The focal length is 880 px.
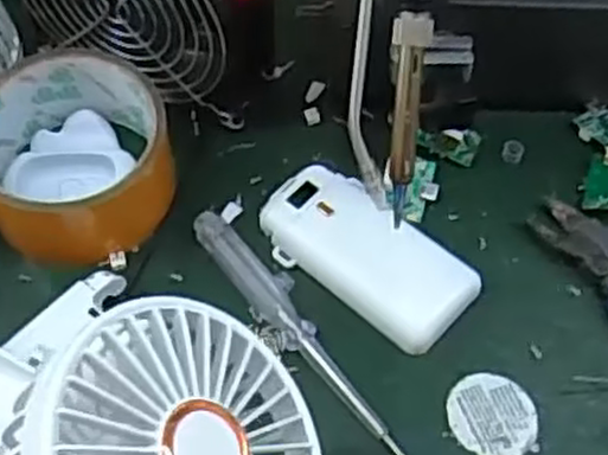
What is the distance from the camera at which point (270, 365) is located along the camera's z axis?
26.2cm

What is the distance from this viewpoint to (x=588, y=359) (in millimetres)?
365

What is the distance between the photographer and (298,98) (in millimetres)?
432

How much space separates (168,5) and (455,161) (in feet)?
0.485

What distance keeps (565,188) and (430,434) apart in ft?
0.427

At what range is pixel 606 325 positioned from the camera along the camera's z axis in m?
0.372

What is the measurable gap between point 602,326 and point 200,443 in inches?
8.12

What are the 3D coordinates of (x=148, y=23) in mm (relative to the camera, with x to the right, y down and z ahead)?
(-69, -91, 382)

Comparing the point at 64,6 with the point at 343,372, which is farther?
the point at 64,6

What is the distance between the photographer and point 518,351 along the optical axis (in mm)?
366

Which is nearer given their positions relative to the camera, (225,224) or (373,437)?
(373,437)

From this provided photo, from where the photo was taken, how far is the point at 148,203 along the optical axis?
389 mm

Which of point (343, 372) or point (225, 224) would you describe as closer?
point (343, 372)

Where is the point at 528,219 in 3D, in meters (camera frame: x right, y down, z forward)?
(0.096, -0.004, 0.390)

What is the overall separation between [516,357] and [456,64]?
122mm

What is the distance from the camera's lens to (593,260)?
0.375 meters

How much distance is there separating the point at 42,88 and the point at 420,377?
21.4 cm

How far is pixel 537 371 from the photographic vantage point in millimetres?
362

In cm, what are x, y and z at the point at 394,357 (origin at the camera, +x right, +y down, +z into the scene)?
(3.5, 5.2, 35.9)

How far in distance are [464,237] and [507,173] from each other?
4.1cm

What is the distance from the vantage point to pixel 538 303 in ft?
1.237
